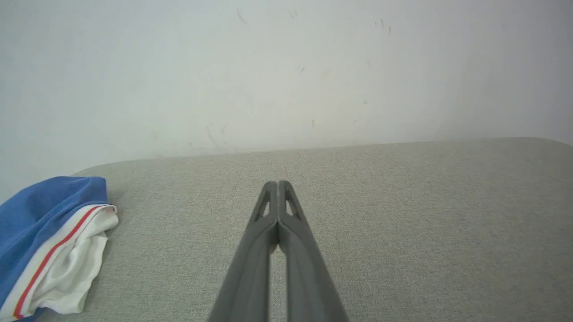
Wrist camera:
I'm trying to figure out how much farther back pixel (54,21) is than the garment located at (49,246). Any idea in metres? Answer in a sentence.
The distance from the camera to pixel (54,21) exceeds that to the garment located at (49,246) by 0.186 m.
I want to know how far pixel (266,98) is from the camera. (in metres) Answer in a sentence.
The camera's distance to pixel (266,98) comes out to 0.519 m.
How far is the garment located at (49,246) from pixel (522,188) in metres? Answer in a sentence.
The vector from the garment located at (49,246) to pixel (522,188) has a length of 0.596 m.
